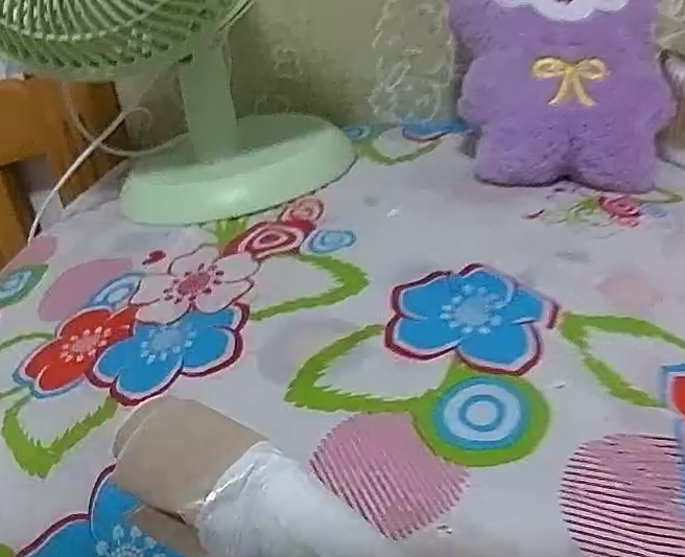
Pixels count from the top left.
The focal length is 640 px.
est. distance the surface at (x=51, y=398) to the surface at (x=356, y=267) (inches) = 6
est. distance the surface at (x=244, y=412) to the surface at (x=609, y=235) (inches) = 9
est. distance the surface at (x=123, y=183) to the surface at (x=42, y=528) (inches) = 13
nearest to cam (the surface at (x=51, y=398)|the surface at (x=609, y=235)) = surface at (x=51, y=398)
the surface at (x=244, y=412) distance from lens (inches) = 10
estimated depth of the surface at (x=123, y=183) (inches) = 19
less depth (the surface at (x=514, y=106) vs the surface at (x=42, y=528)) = surface at (x=42, y=528)
